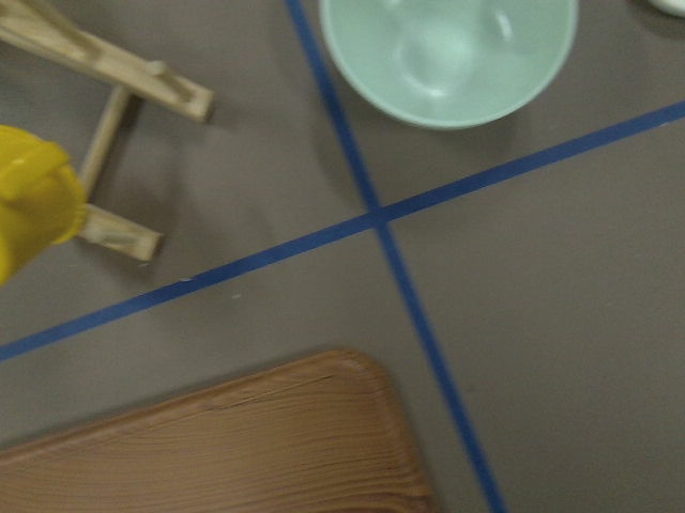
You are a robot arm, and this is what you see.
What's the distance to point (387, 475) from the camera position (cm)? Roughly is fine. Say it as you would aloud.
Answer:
Thirty-one centimetres.
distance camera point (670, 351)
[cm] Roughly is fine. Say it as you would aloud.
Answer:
Thirty-one centimetres.
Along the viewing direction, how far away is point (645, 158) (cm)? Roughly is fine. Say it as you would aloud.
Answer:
Thirty-two centimetres.
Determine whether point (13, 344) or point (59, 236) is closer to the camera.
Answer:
Point (59, 236).
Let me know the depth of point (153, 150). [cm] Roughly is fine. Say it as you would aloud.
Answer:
Thirty-four centimetres.
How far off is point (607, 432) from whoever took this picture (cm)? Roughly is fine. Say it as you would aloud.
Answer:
Thirty-one centimetres.
